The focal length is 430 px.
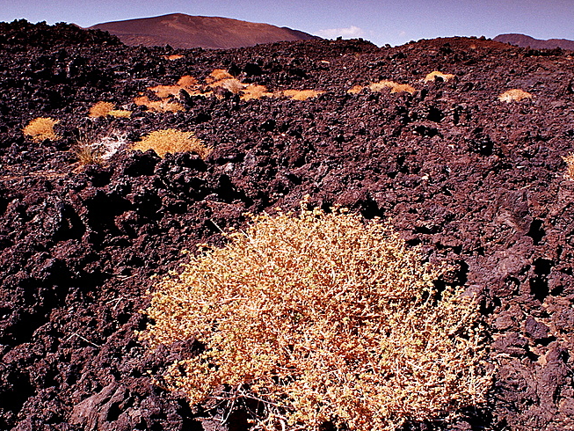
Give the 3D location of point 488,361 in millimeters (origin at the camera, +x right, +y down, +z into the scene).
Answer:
(1168, 848, 2419)

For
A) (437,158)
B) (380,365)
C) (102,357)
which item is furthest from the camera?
(437,158)

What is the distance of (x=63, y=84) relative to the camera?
1040 cm

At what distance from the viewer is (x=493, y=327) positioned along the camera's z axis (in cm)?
268

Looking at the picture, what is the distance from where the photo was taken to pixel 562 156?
4.93 meters

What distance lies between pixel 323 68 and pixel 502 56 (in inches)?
212

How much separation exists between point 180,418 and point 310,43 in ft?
66.9

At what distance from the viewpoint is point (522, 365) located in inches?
94.3

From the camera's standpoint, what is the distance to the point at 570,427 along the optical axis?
2.03 metres

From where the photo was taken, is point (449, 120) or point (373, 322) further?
point (449, 120)

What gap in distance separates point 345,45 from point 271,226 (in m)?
18.7

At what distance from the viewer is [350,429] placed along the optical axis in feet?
6.68

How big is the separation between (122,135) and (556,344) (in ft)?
20.0

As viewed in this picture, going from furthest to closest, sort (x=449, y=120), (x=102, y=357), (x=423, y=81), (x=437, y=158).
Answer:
1. (x=423, y=81)
2. (x=449, y=120)
3. (x=437, y=158)
4. (x=102, y=357)

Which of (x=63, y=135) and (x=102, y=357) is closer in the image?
(x=102, y=357)

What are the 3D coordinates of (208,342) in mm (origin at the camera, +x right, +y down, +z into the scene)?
(-447, 731, 2458)

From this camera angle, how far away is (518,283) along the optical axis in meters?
2.95

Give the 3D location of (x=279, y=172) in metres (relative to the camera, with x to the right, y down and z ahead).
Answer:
(-0.08, -0.45, 4.69)

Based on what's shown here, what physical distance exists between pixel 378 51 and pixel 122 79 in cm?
1048

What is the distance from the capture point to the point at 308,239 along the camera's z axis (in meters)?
2.79

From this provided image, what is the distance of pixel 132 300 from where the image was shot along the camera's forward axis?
2.96 m

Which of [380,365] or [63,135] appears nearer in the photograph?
[380,365]

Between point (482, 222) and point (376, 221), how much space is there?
3.09 feet
